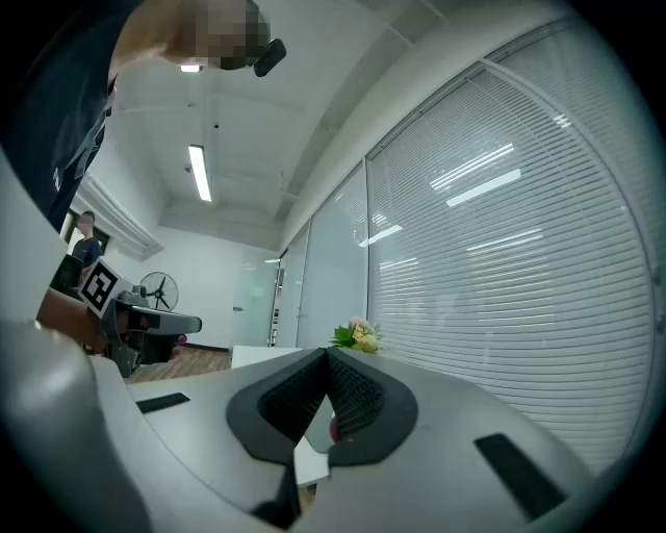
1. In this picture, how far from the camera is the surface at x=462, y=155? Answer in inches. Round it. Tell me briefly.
In this image, the depth of the surface at x=462, y=155 is roughly 17in.
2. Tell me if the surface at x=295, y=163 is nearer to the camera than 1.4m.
no
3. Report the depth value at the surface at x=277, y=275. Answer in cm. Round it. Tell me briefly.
In camera coordinates, the surface at x=277, y=275 has a depth of 336cm.
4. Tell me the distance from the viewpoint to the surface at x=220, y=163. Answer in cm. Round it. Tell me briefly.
In this image, the depth of the surface at x=220, y=163 is roughly 202cm.
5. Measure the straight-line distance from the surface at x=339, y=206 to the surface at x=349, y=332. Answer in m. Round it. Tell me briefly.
The 3D distance between the surface at x=339, y=206 and the surface at x=349, y=332 comes to 1.07m.
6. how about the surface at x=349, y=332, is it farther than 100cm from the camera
no
